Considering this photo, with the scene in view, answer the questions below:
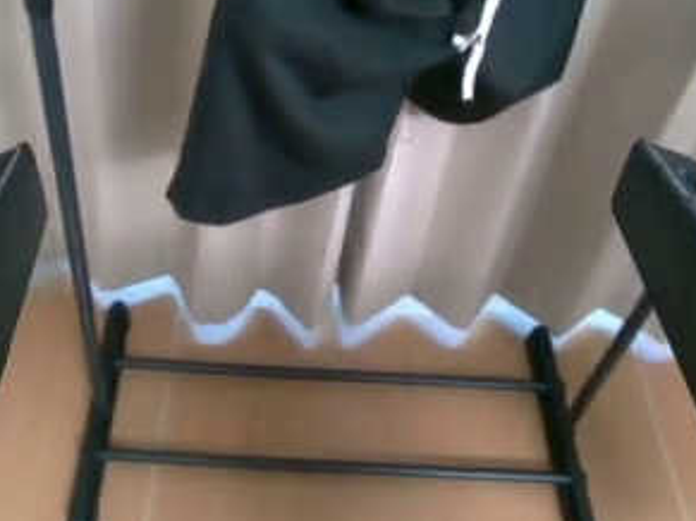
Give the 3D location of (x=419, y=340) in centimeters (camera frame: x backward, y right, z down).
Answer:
(-148.1, 12.8, 14.4)

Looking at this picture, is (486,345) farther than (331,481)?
Yes

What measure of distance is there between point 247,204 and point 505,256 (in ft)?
2.480

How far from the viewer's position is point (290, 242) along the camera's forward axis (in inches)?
51.24

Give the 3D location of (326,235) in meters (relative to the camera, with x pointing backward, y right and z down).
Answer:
(-1.227, -0.036, -0.042)

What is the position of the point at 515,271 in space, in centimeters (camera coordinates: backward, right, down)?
(-146.0, 29.9, 1.5)

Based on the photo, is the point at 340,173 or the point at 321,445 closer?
the point at 340,173

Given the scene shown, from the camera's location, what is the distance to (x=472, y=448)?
1.355 meters

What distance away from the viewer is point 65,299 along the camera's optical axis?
1.430m

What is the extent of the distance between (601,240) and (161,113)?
0.713 meters

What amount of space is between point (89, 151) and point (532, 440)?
0.866 metres

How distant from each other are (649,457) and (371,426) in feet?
1.536

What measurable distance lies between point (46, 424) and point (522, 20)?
0.967 metres

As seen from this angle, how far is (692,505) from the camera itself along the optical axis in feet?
4.410

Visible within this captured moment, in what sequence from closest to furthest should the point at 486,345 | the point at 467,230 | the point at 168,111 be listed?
the point at 168,111
the point at 467,230
the point at 486,345

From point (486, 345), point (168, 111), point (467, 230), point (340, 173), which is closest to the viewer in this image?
point (340, 173)

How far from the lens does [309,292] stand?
4.446ft

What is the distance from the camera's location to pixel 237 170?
668 mm

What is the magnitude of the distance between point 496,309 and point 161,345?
2.066 feet

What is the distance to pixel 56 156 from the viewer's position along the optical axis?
0.837 metres

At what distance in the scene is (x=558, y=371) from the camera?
1.448 metres

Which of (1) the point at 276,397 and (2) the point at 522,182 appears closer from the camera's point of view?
(2) the point at 522,182

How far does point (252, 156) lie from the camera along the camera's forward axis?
0.661 m
